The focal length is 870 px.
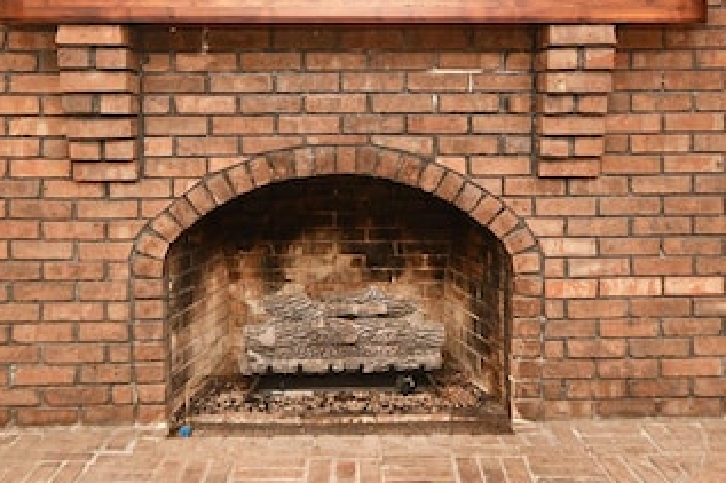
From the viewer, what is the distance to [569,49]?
8.90 ft

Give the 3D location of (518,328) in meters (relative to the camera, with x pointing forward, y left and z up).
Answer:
(2.94, -0.52, -0.29)

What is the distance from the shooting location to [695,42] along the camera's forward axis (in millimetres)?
2885

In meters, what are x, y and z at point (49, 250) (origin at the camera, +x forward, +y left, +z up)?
(2.87, 1.04, -0.03)

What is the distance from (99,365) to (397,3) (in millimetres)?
1521

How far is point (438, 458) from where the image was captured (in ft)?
8.77

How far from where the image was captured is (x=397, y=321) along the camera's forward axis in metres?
3.36

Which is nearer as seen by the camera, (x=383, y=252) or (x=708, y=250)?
(x=708, y=250)

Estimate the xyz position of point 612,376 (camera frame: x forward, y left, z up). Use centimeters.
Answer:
(295, -83, -45)

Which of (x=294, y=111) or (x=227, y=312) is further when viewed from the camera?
(x=227, y=312)

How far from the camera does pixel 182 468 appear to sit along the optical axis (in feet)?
8.55

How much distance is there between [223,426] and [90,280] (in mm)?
664

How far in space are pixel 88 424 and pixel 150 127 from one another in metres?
1.01

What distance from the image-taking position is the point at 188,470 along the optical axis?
102 inches

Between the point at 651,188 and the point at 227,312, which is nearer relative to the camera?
the point at 651,188

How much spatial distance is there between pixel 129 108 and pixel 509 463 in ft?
5.24

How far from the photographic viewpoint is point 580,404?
9.67 feet

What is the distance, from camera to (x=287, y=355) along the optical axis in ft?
10.9

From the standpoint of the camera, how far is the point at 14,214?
2.87 m

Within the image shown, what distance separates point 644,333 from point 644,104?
30.2 inches

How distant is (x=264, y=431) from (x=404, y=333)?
0.70m
